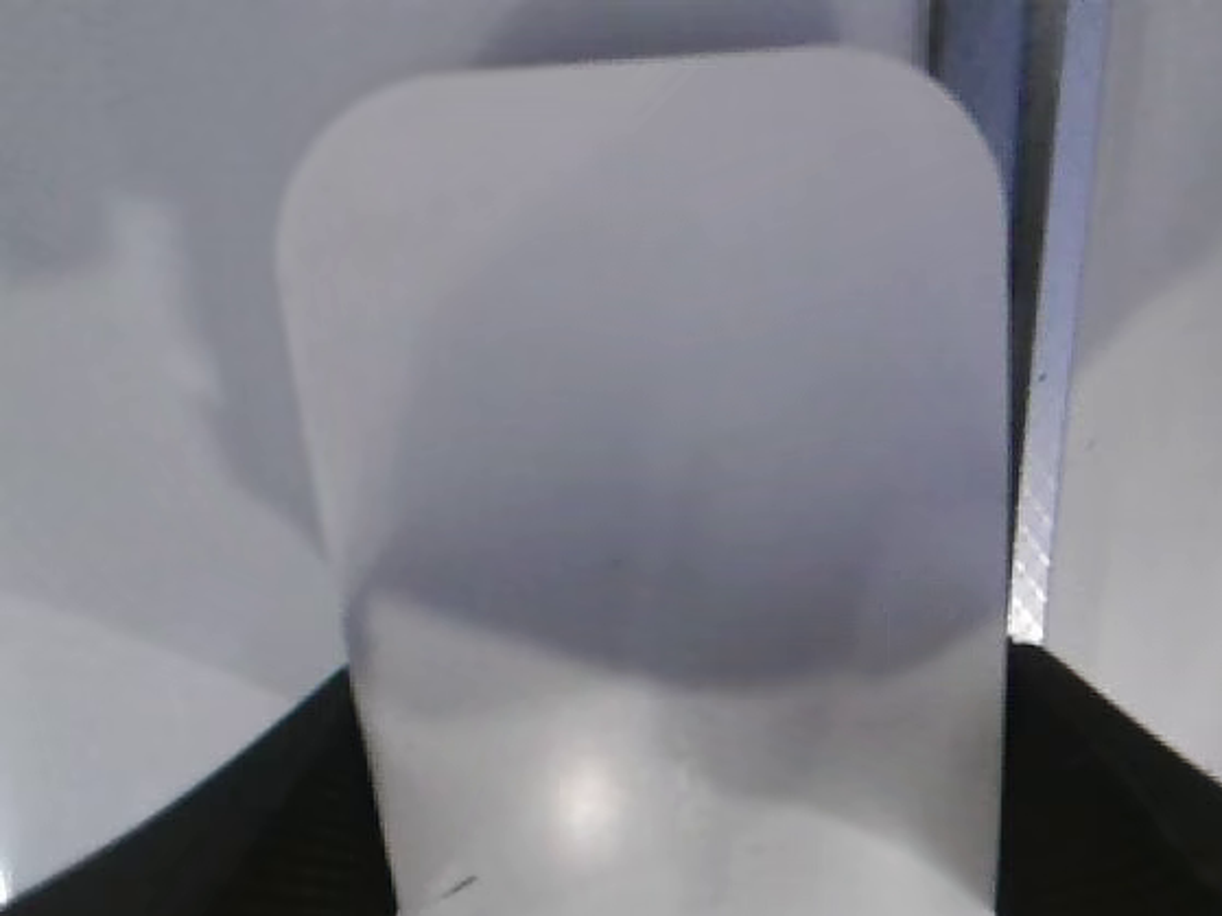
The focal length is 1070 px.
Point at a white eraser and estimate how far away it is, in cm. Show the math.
Position in the image: (656, 440)
Edge pixels: (326, 547), (1006, 547)
Span in pixels = 1006 - 326 = 680 px
Physical span ≈ 6.0 cm
Distance = focal length · physical span / span in pixels = 1070 · 6.0 / 680 = 9.4 cm
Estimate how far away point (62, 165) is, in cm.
11.4
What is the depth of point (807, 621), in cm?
9.8
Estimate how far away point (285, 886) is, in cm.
8.1
